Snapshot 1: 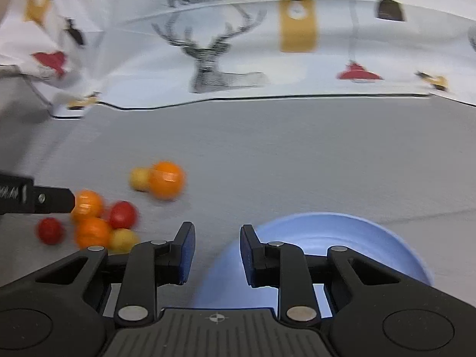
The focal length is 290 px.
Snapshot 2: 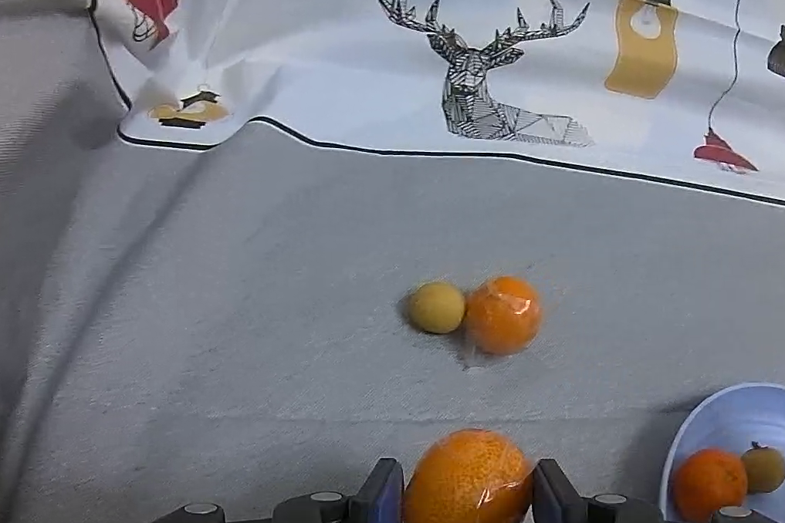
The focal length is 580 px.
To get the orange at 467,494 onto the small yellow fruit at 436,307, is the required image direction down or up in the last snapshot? Up.
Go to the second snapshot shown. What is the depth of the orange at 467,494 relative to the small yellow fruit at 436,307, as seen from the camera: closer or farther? Closer.
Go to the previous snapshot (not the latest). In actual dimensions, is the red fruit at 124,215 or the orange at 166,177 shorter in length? The red fruit.
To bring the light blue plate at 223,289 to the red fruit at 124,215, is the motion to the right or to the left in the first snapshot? Left.
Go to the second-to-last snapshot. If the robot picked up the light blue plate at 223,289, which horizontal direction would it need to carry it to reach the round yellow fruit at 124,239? Left.
